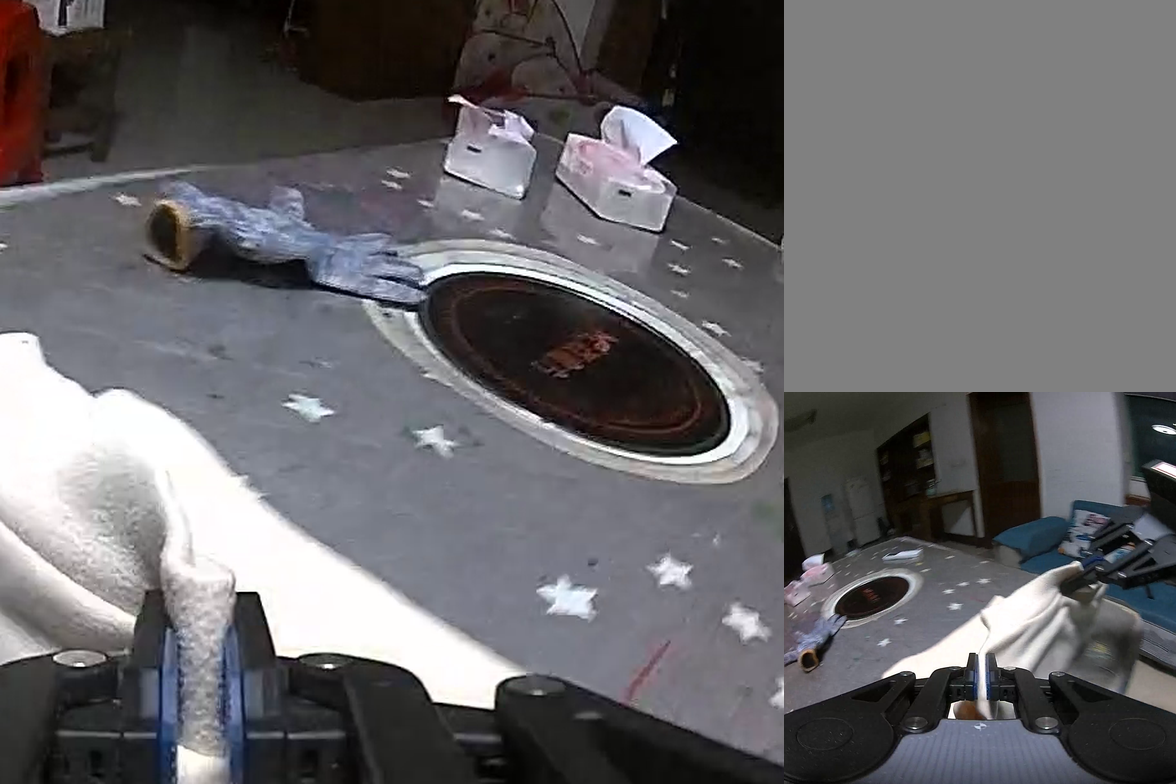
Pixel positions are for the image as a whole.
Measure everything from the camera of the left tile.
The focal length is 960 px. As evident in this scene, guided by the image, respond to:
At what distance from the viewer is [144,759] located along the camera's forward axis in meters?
0.09

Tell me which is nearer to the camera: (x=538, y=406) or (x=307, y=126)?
(x=538, y=406)

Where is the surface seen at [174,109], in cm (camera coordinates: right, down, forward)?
(-76.4, -102.6, 330.6)

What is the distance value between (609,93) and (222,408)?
395.9 centimetres

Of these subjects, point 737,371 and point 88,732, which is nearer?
point 88,732

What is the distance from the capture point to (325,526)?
42.0 cm

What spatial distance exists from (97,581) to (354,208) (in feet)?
2.15

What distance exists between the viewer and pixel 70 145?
2.65 metres

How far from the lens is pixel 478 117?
3.174 feet

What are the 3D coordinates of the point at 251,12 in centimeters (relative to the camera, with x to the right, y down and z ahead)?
(-68.1, -200.7, 475.0)

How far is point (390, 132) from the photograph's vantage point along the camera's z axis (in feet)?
12.32

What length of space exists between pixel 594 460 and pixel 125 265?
31.1 centimetres

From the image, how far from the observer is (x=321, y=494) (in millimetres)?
439

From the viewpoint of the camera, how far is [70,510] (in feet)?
0.57

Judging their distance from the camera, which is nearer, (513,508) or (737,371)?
(513,508)

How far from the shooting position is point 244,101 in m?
3.62

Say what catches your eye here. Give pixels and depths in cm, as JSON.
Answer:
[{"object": "inset hob", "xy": [575, 363], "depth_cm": 65.9}, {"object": "glove", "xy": [274, 253], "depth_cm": 59.8}]

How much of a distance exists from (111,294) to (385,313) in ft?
0.60
